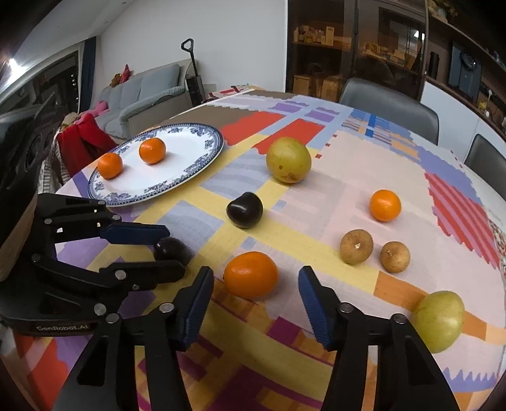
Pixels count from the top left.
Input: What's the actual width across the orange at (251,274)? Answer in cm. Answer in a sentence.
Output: It's about 3.3 cm across.
